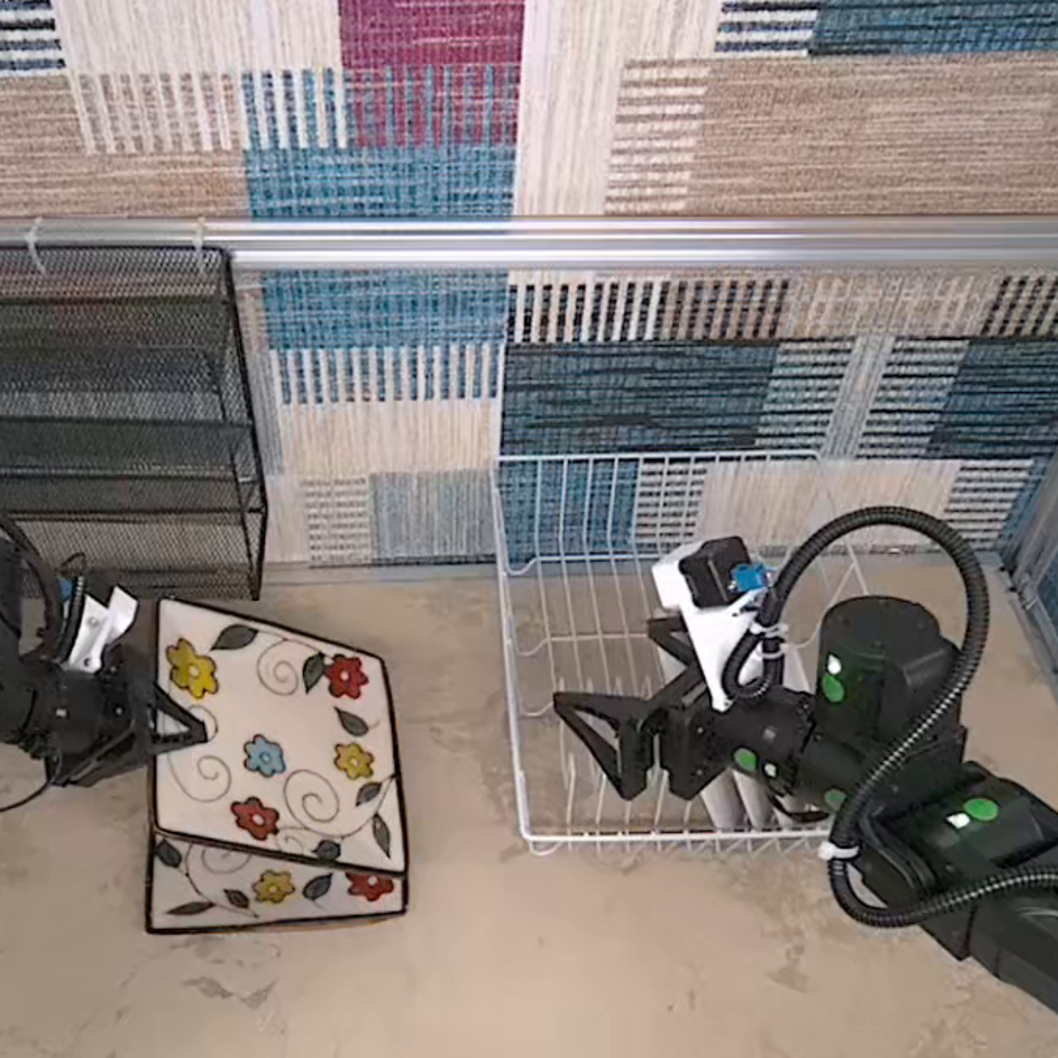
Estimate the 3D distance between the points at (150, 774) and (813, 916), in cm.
55.1
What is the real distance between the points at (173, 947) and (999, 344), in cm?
90.2
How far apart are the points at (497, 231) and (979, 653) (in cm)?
58.7
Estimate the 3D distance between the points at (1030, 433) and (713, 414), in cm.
31.0
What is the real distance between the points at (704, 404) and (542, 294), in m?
0.203
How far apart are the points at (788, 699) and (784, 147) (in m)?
0.504
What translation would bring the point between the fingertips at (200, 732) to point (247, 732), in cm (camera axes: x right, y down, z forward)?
3.4, 0.0, 0.4
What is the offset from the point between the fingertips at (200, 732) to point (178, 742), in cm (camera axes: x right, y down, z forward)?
-0.8, 0.5, -3.9
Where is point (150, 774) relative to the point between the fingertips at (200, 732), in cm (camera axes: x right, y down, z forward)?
-2.5, 2.7, -5.1
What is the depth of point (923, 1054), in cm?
90.4
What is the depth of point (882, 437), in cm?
116.0
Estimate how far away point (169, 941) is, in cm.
96.7
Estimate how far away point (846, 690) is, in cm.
59.7
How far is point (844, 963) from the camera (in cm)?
95.4
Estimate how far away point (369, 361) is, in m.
1.084
